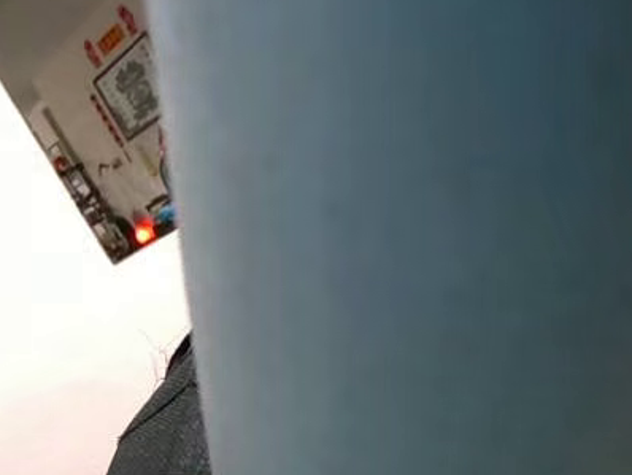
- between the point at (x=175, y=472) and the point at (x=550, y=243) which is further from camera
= point at (x=175, y=472)
